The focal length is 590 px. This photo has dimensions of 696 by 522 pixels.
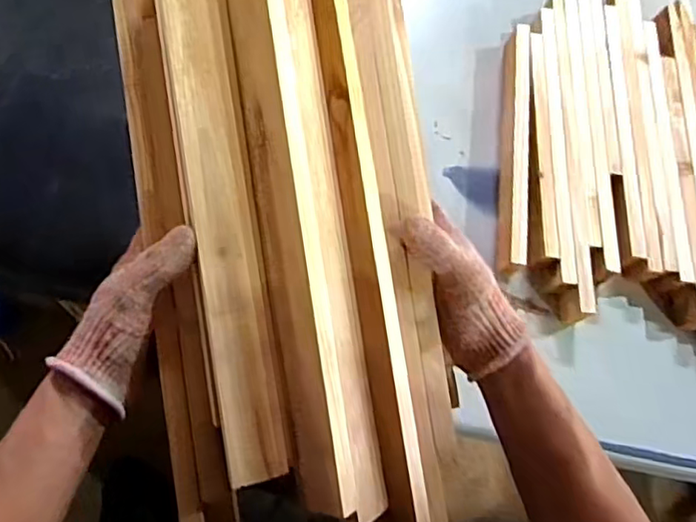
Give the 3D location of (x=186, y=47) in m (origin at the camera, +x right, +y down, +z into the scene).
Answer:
(-0.113, -0.149, 0.398)

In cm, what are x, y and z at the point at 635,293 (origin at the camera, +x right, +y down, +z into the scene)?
(31.1, 3.4, 69.2)

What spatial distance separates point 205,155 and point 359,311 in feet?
0.52

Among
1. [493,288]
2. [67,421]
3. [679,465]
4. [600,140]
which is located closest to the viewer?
[67,421]

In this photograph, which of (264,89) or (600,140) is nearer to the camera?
(264,89)

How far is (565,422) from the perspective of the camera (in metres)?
0.47

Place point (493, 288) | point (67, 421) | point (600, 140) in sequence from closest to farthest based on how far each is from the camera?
point (67, 421)
point (493, 288)
point (600, 140)

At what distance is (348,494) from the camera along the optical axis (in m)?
0.40

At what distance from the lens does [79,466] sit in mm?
400

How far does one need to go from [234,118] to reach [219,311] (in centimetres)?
13.6

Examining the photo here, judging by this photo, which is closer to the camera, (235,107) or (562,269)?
(235,107)

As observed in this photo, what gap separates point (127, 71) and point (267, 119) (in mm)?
119

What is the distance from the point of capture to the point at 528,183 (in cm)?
67.5

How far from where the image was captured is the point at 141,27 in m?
0.42

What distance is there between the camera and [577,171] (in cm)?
69.5

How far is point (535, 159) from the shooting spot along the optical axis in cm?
68.9

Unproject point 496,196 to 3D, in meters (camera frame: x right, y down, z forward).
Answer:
(0.169, -0.075, 0.705)

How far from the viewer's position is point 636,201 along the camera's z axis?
0.69 m

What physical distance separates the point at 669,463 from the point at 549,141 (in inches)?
13.94

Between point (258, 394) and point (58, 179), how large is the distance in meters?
0.43

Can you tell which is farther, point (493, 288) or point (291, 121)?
point (493, 288)

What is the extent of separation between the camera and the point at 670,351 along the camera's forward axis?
2.256 feet

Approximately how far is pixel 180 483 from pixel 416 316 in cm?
20.9
